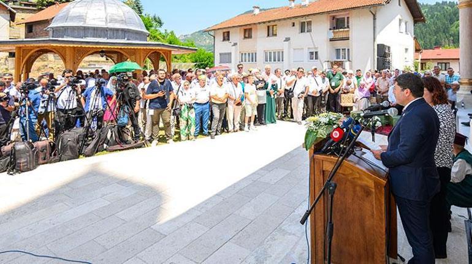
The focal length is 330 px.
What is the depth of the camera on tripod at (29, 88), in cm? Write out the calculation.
Edge pixels: (20, 88), (36, 87)
Actual size across the line of sight ≈ 35.0 cm
Apparent size = √((36 - 20)² + (88 - 87)²) = 16 px
Depth = focal length · actual size / apparent size = 330 · 35.0 / 16 = 721.9 cm
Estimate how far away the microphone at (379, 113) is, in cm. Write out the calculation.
Edge pixels: (361, 114), (397, 112)
Actual size across the line of sight ≈ 27.6 cm
Apparent size = √((397 - 361)² + (114 - 112)²) = 36 px
Depth = focal length · actual size / apparent size = 330 · 27.6 / 36 = 253.0 cm
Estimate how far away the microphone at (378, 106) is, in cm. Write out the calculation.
Edge pixels: (363, 110), (390, 104)
Actual size across the line of sight ≈ 22.9 cm
Apparent size = √((390 - 363)² + (110 - 104)²) = 28 px
Depth = focal length · actual size / apparent size = 330 · 22.9 / 28 = 269.9 cm
